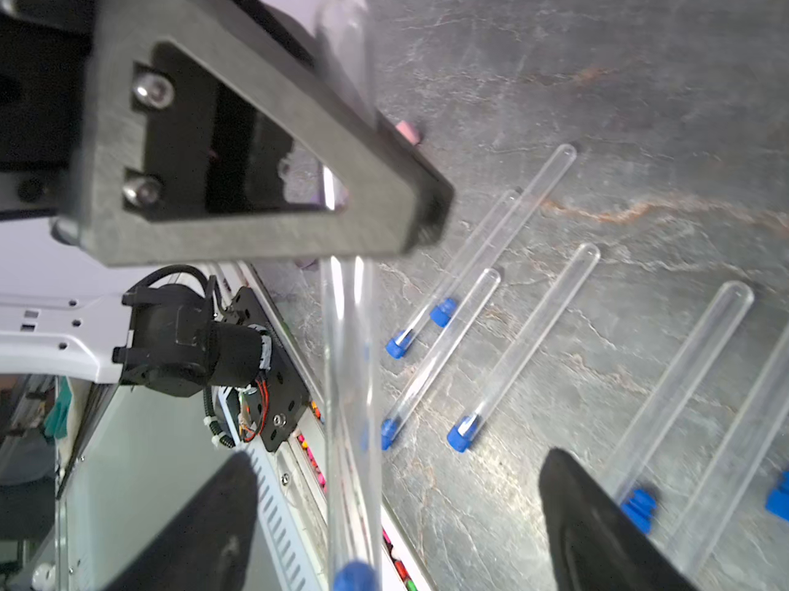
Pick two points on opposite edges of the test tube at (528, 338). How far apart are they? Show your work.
Actual size ≈ 15.9 cm
Edges: (453, 447), (594, 245)
Apparent size = √((594 − 453)² + (447 − 245)²) = 246 px
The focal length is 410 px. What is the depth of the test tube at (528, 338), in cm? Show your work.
Distance = focal length × actual size / apparent size = 410 × 15.9 / 246 = 26.5 cm
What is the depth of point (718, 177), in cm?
24.4
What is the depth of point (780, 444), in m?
0.20
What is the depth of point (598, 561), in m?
0.07
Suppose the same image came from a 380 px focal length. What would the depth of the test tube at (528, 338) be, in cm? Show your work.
Distance = focal length × actual size / apparent size = 380 × 15.9 / 246 = 24.6 cm
